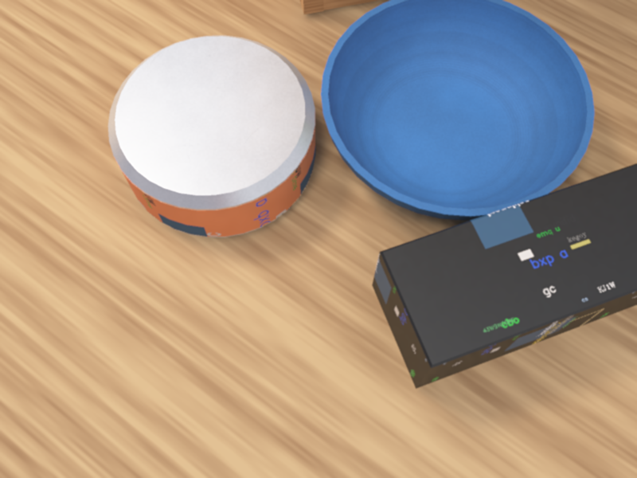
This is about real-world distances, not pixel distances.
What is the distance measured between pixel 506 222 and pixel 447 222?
0.145 feet

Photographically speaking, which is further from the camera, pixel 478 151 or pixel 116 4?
pixel 116 4

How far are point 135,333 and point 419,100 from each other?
16.4 centimetres

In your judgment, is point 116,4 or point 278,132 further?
point 116,4

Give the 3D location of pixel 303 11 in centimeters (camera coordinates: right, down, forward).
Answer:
(-0.7, -11.3, 32.2)

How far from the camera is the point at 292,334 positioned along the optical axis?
261 mm

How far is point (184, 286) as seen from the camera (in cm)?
26.9

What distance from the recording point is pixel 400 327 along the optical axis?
0.242m

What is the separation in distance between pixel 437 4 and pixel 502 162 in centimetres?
7.8

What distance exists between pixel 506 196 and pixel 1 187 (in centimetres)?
22.1

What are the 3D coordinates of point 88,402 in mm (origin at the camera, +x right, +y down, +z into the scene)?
(-89, 63, 250)

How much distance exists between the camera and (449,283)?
0.753 feet

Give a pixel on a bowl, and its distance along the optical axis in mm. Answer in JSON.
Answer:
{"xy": [456, 105], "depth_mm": 301}

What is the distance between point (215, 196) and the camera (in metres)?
0.247

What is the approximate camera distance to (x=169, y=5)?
33.0 cm

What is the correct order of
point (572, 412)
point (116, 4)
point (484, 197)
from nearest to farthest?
point (572, 412) < point (484, 197) < point (116, 4)

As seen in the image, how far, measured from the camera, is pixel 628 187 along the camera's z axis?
0.245 metres

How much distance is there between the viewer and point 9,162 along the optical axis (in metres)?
0.293
